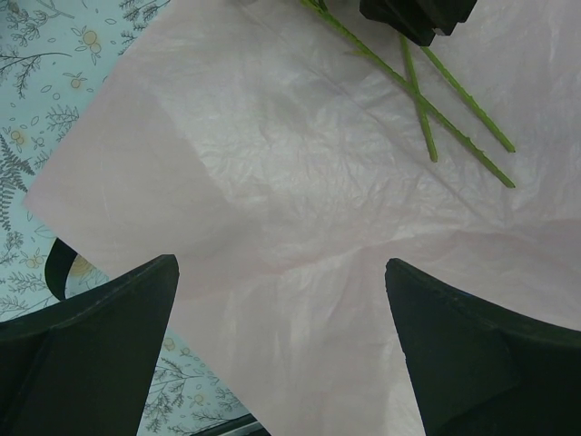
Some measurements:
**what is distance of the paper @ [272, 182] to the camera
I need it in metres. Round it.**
approximately 0.32 metres

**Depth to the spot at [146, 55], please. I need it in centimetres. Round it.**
approximately 31 centimetres

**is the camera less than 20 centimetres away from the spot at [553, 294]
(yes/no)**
no

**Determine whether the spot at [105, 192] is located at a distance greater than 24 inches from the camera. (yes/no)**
no

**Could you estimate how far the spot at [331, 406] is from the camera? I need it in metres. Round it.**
approximately 0.29 metres

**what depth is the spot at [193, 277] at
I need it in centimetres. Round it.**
approximately 33 centimetres

